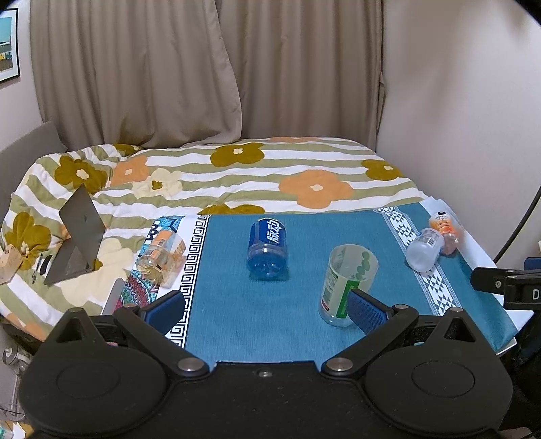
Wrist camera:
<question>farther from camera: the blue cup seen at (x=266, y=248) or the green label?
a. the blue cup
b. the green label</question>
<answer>a. the blue cup</answer>
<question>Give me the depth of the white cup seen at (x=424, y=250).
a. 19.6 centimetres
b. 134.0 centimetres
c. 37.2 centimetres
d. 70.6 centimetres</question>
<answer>c. 37.2 centimetres</answer>
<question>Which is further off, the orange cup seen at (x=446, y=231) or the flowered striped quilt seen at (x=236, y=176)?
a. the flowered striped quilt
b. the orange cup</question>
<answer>a. the flowered striped quilt</answer>
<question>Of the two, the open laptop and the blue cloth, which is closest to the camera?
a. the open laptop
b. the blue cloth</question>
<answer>b. the blue cloth</answer>
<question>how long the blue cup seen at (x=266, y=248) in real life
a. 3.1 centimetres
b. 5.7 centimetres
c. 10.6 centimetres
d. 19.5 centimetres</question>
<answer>c. 10.6 centimetres</answer>
